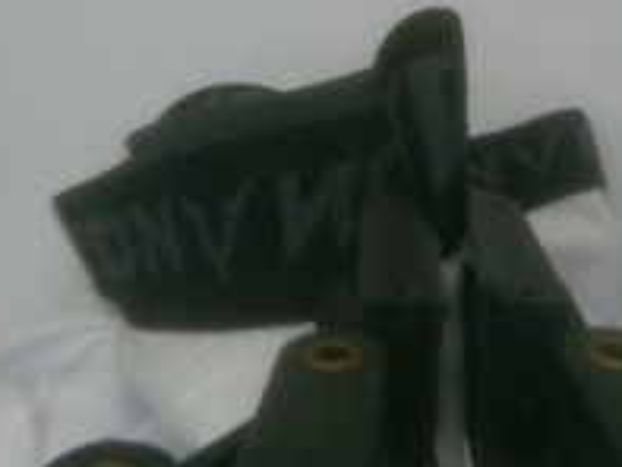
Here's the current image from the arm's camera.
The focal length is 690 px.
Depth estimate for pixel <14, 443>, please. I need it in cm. It's 21cm away.
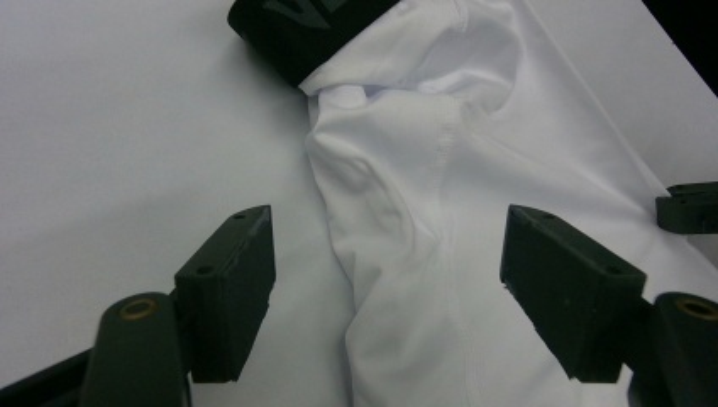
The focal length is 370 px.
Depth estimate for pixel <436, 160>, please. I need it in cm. It's 16cm away.
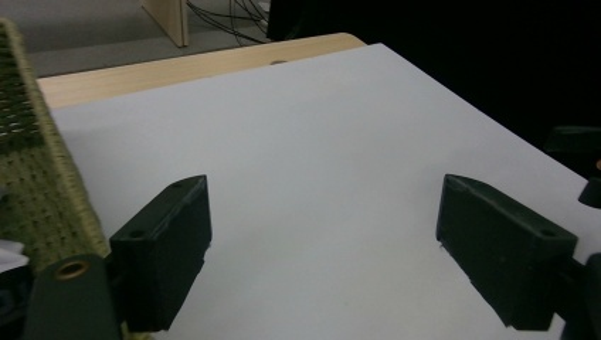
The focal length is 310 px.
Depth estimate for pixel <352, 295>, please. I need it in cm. It's 28cm away.
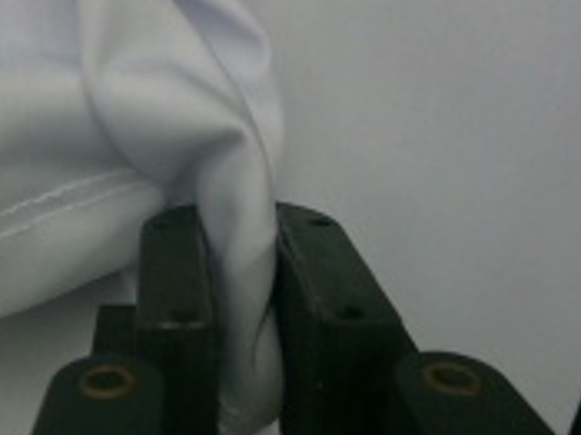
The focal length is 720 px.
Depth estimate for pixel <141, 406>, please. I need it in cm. It's 7cm away.
